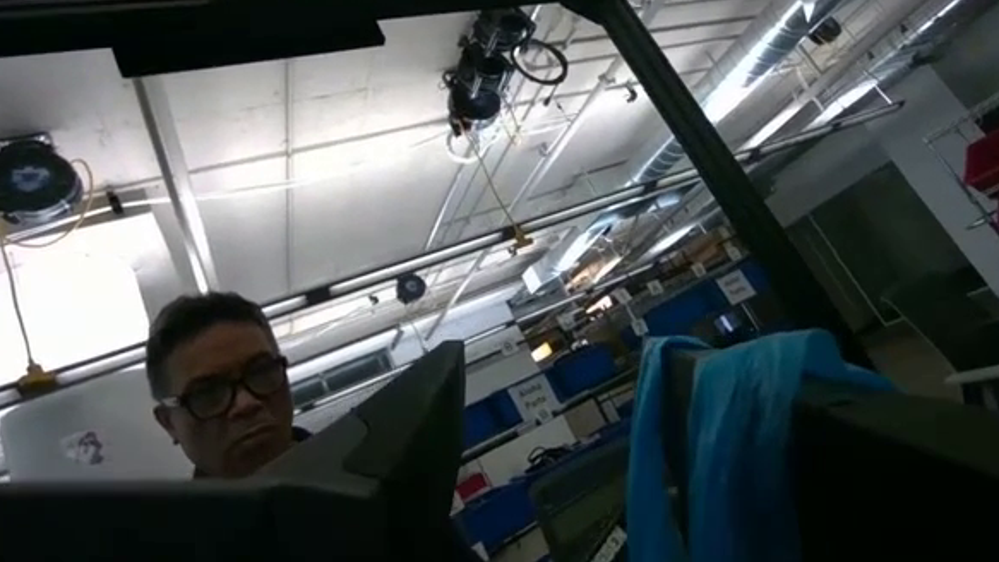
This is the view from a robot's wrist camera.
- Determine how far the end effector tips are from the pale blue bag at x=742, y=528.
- 4.8 cm
